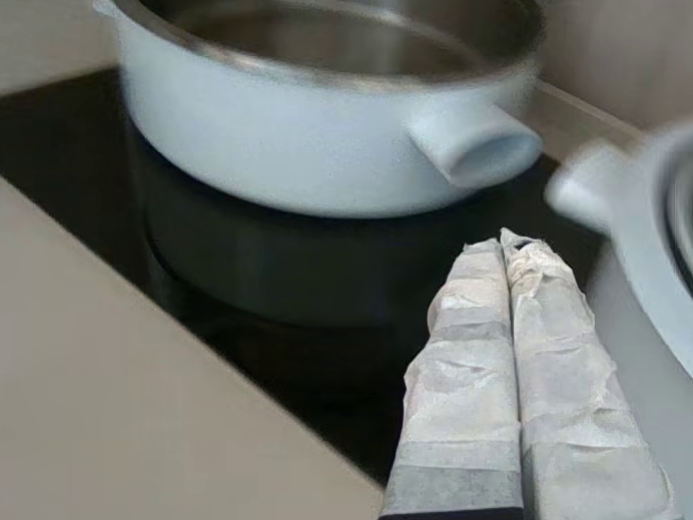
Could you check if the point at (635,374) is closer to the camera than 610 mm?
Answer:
Yep.
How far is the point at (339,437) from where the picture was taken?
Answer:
Roughly 335 mm.
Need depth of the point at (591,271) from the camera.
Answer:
Roughly 434 mm.
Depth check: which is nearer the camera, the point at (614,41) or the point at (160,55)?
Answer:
The point at (160,55).
